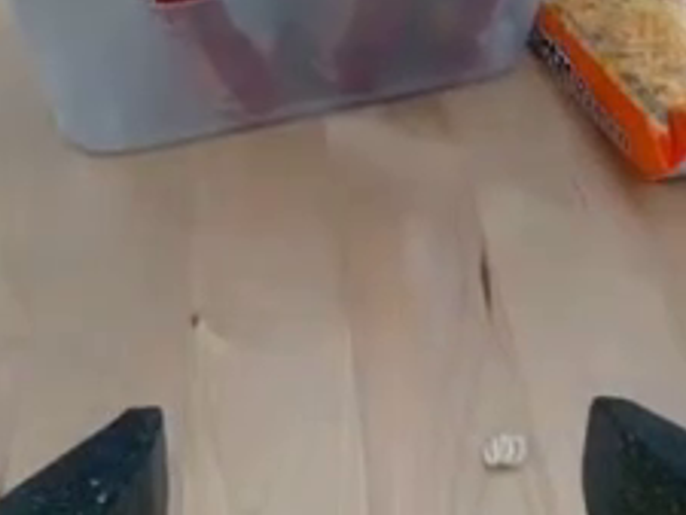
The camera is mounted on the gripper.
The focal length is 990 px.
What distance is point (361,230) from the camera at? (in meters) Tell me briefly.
Seen from the camera, point (361,230) lies at a depth of 0.318 meters.
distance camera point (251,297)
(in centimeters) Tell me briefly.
In camera coordinates, point (251,297) has a depth of 29.7 centimeters.
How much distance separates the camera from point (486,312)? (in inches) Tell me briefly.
The camera is separated from point (486,312) by 11.5 inches.
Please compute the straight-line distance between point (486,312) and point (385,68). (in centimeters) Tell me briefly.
Between point (486,312) and point (385,68), the distance is 10.7 centimeters.
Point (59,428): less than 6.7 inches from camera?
No.
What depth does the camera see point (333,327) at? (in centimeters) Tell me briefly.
Seen from the camera, point (333,327) lies at a depth of 28.9 centimeters.
